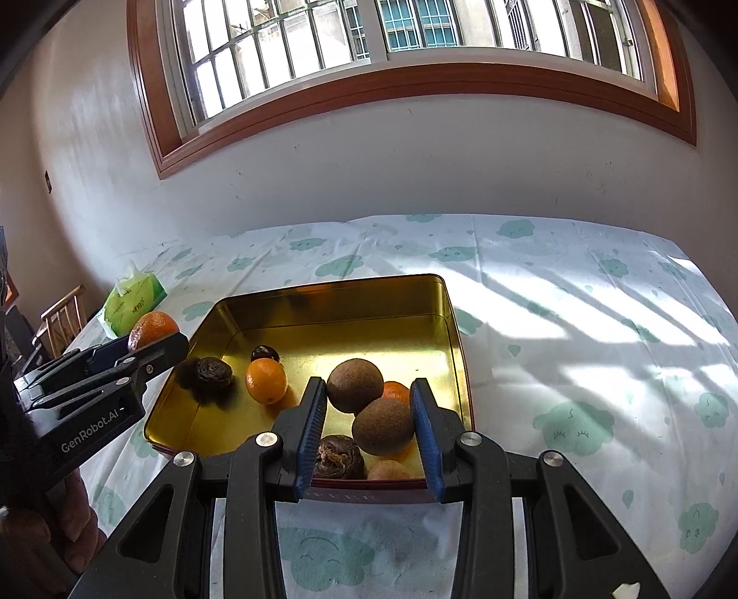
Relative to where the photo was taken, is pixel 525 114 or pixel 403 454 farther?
pixel 525 114

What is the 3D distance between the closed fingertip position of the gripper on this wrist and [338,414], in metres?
0.092

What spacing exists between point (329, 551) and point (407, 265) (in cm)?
31.5

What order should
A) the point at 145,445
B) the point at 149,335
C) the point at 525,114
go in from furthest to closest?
the point at 525,114 → the point at 145,445 → the point at 149,335

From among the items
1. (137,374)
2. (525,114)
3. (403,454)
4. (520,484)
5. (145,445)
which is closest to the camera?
(520,484)

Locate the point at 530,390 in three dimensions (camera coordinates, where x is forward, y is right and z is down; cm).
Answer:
(18.7, 12.5, 5.9)

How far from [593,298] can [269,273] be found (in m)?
0.434

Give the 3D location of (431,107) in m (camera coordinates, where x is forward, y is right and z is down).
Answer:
(0.430, 0.124, -0.396)

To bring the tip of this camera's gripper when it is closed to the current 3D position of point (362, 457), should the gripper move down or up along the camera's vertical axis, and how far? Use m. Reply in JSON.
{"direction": "down", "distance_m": 0.060}

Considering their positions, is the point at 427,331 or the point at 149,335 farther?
the point at 427,331

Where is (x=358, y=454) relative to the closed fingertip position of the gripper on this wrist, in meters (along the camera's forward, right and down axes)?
(0.041, -0.007, 0.056)

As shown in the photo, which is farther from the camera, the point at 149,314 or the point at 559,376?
the point at 559,376

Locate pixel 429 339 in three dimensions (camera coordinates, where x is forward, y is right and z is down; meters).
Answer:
(0.251, 0.056, 0.023)

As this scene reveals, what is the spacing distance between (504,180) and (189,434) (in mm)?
640

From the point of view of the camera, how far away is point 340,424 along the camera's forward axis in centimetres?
20.1

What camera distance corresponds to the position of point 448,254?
0.357 meters

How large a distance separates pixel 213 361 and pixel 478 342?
24.6 cm

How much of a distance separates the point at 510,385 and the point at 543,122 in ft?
1.668

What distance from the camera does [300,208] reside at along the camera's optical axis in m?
0.660

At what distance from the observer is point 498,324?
0.811 ft

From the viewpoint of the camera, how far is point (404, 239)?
0.409 meters

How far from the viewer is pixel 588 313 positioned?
0.230 m

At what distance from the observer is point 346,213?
0.636 m

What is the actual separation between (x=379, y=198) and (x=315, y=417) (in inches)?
22.64

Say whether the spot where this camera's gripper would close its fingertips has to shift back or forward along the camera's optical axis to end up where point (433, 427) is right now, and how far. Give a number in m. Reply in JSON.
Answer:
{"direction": "back", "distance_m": 0.045}

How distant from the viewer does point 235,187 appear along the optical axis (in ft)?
2.187

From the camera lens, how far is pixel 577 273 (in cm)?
28.1
